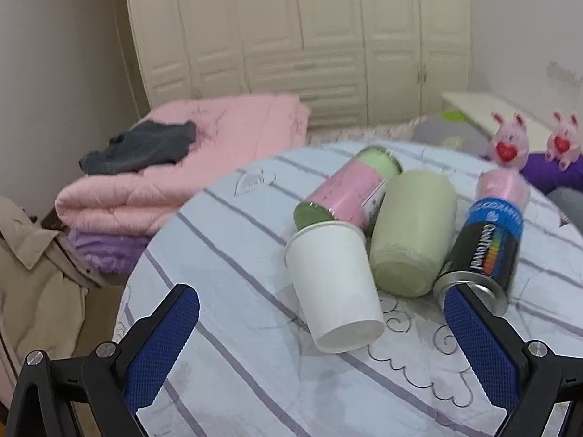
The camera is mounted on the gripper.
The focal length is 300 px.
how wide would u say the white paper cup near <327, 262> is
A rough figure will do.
56mm
